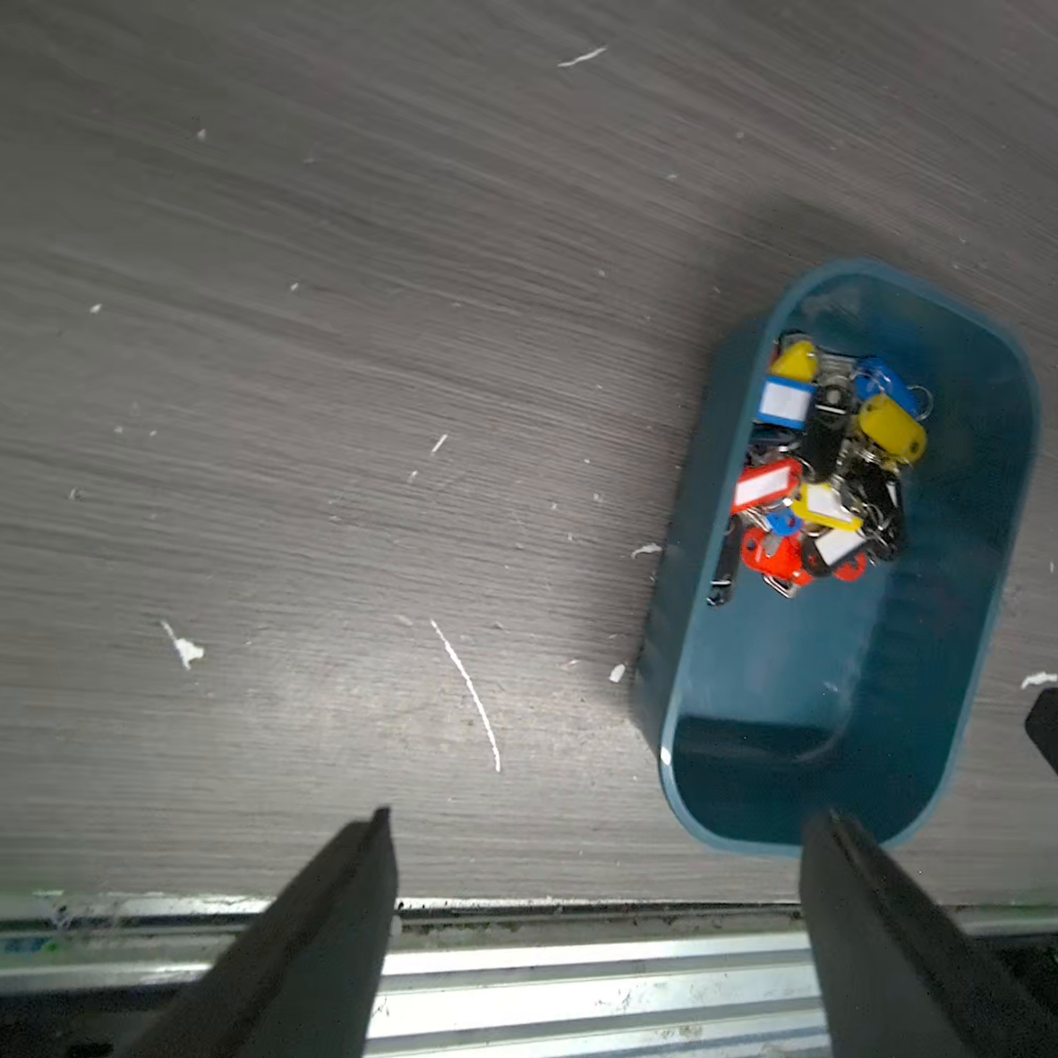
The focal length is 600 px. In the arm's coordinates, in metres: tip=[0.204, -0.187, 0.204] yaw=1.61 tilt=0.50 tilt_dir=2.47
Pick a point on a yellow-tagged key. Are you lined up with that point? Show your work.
Yellow-tagged key: at (885, 422)
Spot straight below the gripper: (441, 599)
Gap right in the picture ≈ 0.237 m
Gap up in the picture ≈ 0.078 m
Picture right, in the arm's axes = (cos(yaw), sin(yaw)) = (cos(1.61), sin(1.61)) = (-0.039, 0.999)
Picture up, in the arm's axes = (-sin(yaw), cos(yaw)) = (-0.999, -0.039)
Move = gap right × picture right + gap up × picture up = 0.237 × (-0.039, 0.999) + 0.078 × (-0.999, -0.039) = (-0.087, 0.234) m
Goal = tip + move = (0.204, -0.187) + (-0.087, 0.234) = (0.117, 0.047) m
Length of the move = √((-0.087)² + 0.234²) = 0.250 m
Lined up (within 0.02 m)? 0.250 ≥ 0.02, so no
